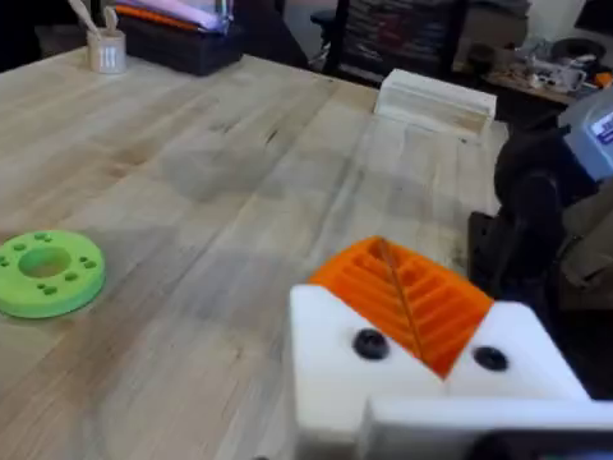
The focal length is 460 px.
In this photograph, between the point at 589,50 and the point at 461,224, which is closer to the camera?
the point at 461,224

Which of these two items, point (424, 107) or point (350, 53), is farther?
point (350, 53)

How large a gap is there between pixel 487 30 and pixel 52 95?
177.2 centimetres

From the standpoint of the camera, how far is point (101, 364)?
32.3 cm

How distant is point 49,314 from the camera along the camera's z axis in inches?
13.29

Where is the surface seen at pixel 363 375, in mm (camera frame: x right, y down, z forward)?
(12, 32, 104)

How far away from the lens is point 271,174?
1.951 ft

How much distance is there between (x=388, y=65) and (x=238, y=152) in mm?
1349

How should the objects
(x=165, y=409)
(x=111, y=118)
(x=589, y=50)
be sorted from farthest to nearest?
(x=589, y=50)
(x=111, y=118)
(x=165, y=409)

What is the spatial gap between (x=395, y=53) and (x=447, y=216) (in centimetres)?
135.9

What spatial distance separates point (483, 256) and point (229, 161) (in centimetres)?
32.1

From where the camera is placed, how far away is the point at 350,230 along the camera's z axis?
52.5 centimetres

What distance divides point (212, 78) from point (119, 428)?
684mm

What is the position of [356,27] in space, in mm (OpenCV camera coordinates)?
(184, -754, 1765)

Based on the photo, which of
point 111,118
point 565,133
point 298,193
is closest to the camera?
point 565,133

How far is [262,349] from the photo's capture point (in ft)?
1.203

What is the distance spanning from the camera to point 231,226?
0.488 metres

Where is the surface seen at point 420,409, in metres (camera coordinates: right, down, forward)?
(0.020, 0.032, 0.084)

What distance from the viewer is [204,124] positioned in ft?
2.210

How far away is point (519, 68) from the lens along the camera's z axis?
6.323 feet

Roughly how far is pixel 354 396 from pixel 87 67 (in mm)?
838

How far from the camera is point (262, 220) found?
19.97 inches

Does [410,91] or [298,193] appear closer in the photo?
[298,193]
